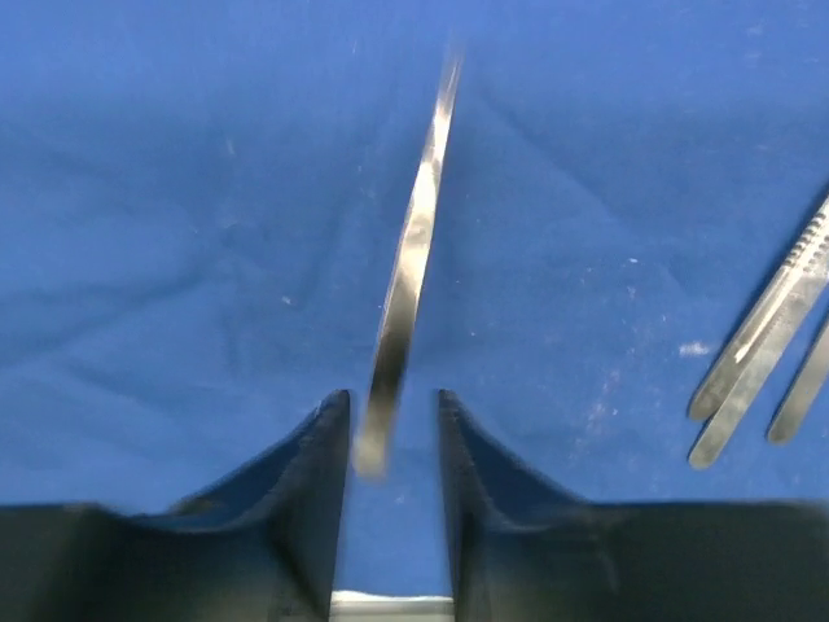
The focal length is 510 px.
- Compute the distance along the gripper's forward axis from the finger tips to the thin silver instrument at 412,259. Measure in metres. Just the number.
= 0.058
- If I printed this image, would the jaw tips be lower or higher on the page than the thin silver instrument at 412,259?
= lower
